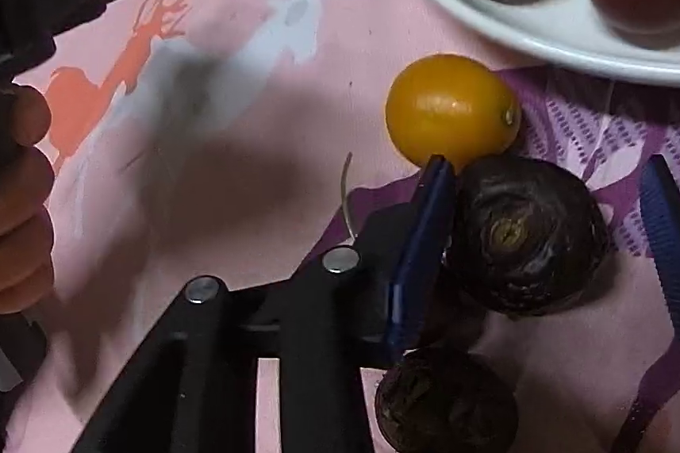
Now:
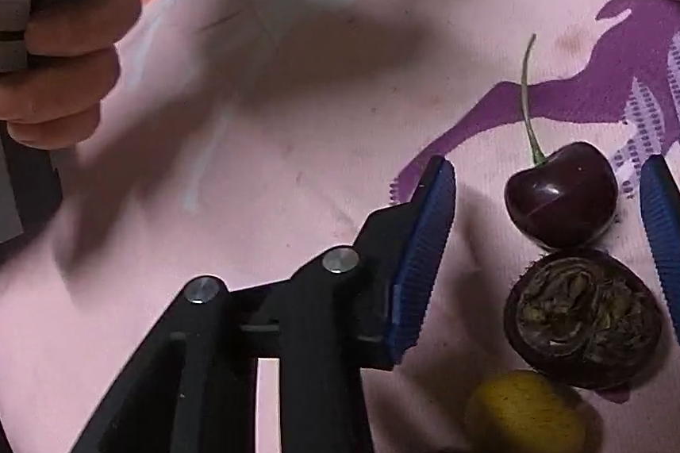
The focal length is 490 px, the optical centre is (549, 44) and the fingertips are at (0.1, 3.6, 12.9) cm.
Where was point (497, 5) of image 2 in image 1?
[344, 108]
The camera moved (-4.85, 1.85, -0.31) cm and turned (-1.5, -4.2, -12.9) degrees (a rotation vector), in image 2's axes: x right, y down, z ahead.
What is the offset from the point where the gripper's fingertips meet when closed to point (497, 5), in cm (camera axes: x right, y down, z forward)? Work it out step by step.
Match in image 1: (344, 108)
Lens distortion: too large to triangulate
Estimated depth ~ 18.4 cm
Right of the camera = (x - centre x) * depth / focal length = (497 - 549) * 18.4 / 490 = -2.0 cm
Down from the camera = (y - centre y) * depth / focal length = (5 - 44) * 18.4 / 490 = -1.5 cm
Offset = (right, down, depth) - fingertips = (-2.0, -1.5, 18.4) - (0.1, 3.6, 12.9) = (-2.1, -5.1, 5.5) cm
Between the fingers? no
